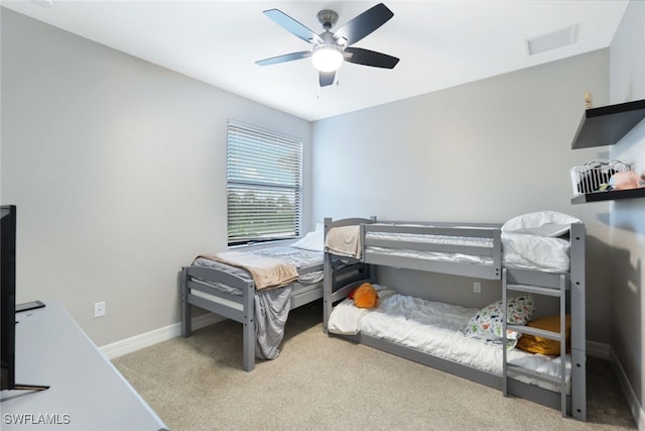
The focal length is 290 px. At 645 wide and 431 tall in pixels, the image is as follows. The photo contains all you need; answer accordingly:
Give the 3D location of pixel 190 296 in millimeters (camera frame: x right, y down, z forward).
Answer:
(-1242, 761, 2754)

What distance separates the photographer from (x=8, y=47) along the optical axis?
6.40ft

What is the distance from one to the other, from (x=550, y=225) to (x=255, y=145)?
3037 millimetres

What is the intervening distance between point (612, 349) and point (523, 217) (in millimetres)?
1307

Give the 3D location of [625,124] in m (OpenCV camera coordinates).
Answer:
(1.81, -0.54, 1.74)

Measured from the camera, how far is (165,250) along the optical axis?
2762 mm

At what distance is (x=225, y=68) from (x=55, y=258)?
2.07 meters

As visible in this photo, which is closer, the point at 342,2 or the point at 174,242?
the point at 342,2

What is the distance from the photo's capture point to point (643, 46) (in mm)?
1643

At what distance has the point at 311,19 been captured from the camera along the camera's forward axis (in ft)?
6.72

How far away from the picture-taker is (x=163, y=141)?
2.73m

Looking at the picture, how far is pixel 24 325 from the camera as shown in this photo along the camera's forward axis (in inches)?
48.3

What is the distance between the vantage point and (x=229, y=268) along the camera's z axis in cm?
251

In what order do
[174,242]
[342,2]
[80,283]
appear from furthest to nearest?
[174,242]
[80,283]
[342,2]

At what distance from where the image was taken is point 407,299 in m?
3.14

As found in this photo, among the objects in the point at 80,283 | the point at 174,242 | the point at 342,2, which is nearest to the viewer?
the point at 342,2

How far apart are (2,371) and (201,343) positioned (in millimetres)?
2086

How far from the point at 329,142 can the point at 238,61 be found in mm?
1807

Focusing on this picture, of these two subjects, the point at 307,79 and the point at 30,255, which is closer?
the point at 30,255

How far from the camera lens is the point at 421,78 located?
2877mm

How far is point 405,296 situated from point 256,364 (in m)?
1.77

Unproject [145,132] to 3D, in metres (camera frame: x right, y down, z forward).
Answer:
(-1.58, -0.74, 2.61)

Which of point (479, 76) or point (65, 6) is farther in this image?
point (479, 76)
